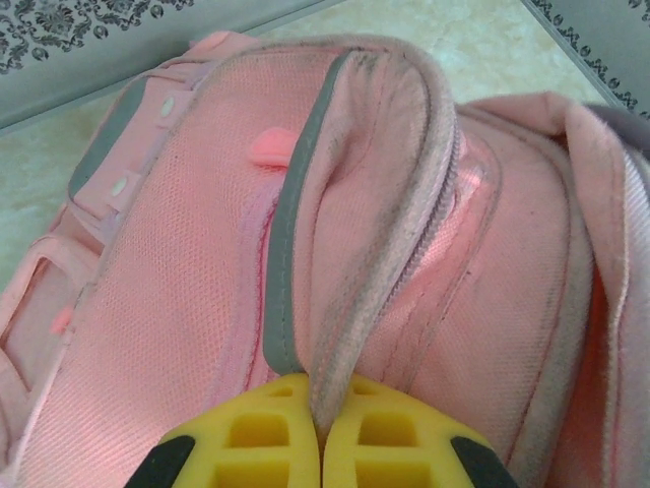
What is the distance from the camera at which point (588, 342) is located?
9.3 cm

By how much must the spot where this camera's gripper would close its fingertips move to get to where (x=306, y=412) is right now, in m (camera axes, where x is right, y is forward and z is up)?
(-0.003, -0.022, 0.004)

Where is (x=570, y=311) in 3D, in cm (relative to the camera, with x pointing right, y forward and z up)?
(6.0, 9.4, -1.5)

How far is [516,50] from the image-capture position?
0.495m

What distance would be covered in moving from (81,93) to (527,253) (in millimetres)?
478

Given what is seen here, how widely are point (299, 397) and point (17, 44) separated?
44.5cm

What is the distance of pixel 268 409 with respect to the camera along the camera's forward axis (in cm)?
7.3

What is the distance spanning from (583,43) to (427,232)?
0.635 meters

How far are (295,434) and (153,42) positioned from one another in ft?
1.563

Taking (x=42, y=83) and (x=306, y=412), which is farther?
(x=42, y=83)

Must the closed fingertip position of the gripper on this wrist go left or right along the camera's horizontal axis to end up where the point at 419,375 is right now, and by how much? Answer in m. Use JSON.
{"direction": "right", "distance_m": 0.024}

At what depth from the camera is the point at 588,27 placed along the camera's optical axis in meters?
0.529

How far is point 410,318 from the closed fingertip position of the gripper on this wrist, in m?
0.029

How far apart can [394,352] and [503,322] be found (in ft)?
0.089

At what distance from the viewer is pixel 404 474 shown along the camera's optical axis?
2.37 inches

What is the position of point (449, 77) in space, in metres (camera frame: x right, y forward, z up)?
(0.156, 0.472, 0.202)

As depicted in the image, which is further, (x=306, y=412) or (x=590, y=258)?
(x=590, y=258)

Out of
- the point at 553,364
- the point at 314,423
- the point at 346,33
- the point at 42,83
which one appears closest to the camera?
the point at 314,423

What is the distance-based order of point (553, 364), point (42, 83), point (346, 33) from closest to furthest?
point (553, 364) → point (42, 83) → point (346, 33)

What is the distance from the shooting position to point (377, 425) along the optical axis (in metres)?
0.073

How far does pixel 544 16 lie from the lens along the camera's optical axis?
1.825ft

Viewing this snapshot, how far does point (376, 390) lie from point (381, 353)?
1.9 centimetres

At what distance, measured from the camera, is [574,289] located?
9.5 centimetres

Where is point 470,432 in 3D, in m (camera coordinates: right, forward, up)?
(0.025, 0.066, -0.031)

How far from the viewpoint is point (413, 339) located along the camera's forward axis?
100 mm

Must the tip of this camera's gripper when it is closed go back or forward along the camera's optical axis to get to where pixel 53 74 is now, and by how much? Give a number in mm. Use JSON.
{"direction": "forward", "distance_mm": 306}

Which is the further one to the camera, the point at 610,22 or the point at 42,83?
the point at 610,22
